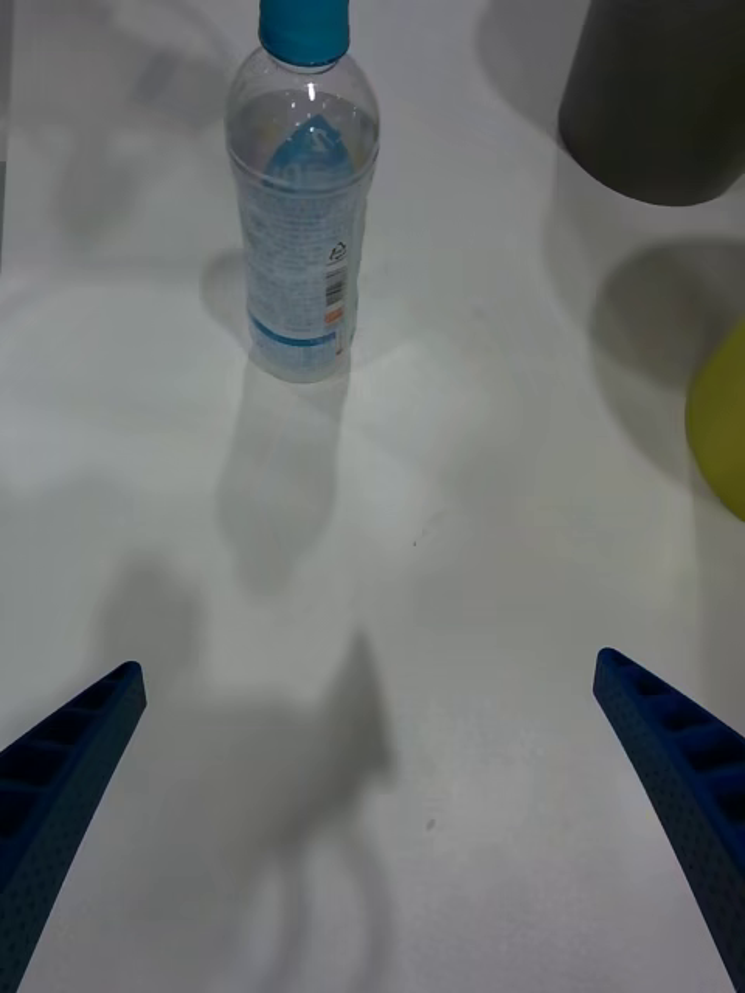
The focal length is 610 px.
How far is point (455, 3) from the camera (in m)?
0.53
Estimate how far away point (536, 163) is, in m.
0.47
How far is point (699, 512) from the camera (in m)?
0.38
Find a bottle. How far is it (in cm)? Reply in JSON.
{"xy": [301, 132], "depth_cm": 23.0}
